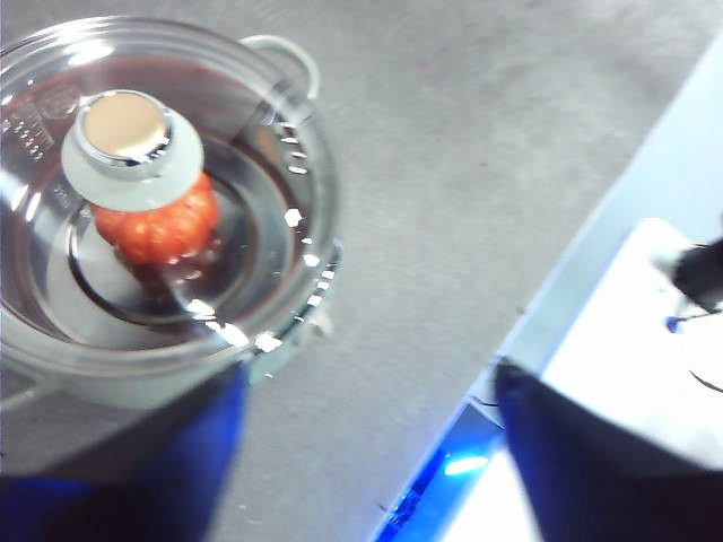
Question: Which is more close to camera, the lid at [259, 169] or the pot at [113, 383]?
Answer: the pot

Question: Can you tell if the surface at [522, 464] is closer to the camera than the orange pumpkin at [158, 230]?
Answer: yes

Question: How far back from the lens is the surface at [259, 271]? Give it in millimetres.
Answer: 419 mm

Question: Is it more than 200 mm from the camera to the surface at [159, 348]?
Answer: yes

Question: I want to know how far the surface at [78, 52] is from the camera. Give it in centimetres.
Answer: 33.5 cm

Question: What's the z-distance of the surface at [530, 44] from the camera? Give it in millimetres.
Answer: 628 mm

